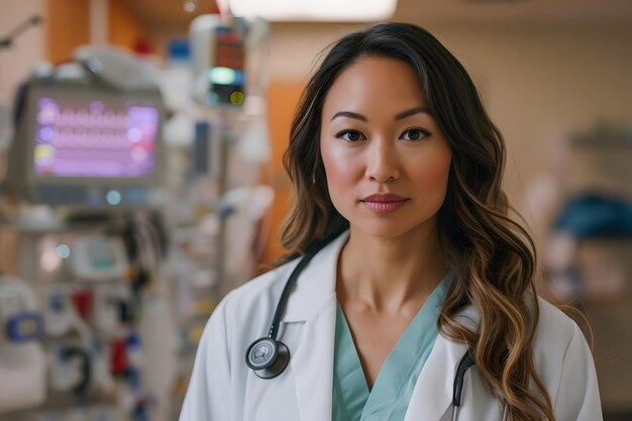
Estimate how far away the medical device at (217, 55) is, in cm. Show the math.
Opposite edges: (216, 14), (218, 106)
Physical size ~ 36.5 cm
Apparent size = sqrt((218 - 216)**2 + (106 - 14)**2) = 92 px
Focal length ~ 820 px
Distance = focal length * physical size / apparent size = 820 * 36.5 / 92 = 325.3 cm
